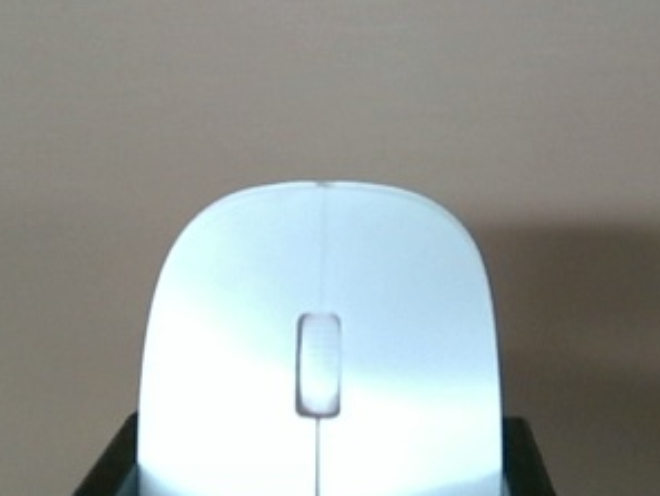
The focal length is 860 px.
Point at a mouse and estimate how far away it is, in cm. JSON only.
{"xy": [321, 405], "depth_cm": 13.3}
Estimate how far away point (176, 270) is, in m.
0.139
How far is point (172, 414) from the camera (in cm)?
13.3
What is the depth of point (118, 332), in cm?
30.5
